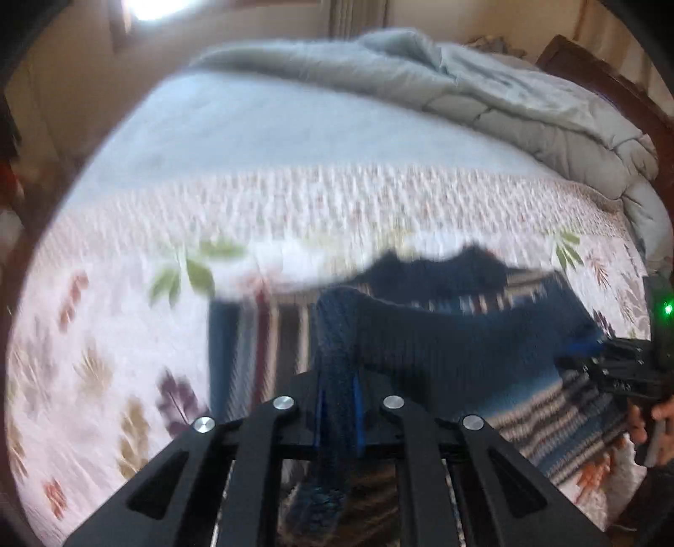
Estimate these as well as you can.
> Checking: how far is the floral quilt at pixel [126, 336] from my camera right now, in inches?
8.8
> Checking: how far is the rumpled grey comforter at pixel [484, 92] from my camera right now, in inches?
17.5
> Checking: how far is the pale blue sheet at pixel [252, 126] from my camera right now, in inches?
19.2
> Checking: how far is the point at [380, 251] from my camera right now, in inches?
12.2
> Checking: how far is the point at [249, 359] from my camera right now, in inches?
8.2
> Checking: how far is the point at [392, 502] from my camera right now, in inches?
5.8
